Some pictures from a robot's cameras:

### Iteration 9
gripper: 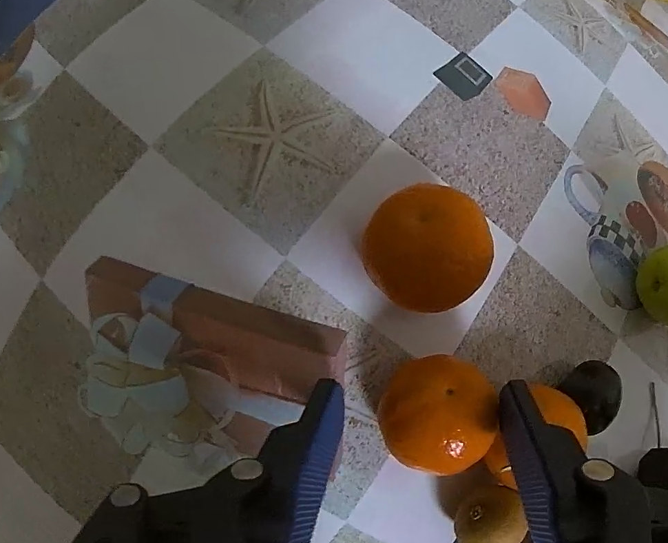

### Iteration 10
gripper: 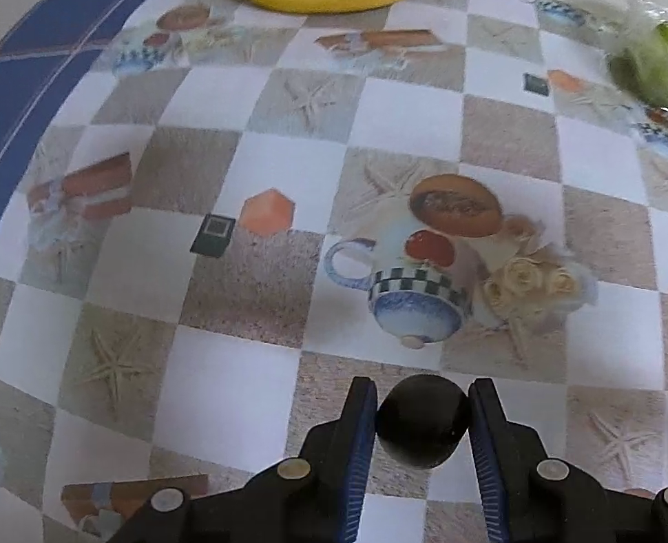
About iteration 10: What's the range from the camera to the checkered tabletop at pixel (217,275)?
About 8.4 inches
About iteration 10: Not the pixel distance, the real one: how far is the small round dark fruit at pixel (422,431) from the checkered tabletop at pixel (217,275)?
About 5.6 inches
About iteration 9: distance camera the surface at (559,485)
About 2.6 inches
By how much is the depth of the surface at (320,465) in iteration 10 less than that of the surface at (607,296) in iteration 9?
2.8 inches
